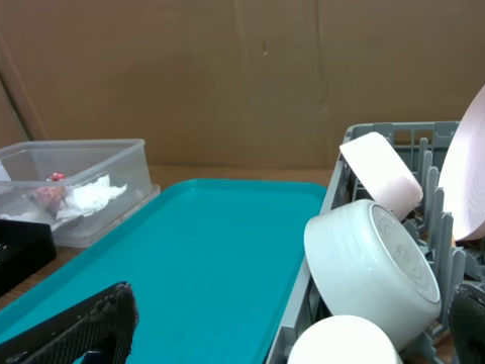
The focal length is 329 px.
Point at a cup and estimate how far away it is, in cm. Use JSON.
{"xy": [339, 344], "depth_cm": 16.4}
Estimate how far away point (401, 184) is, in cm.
34.7
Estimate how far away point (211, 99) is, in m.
0.664
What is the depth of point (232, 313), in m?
0.333
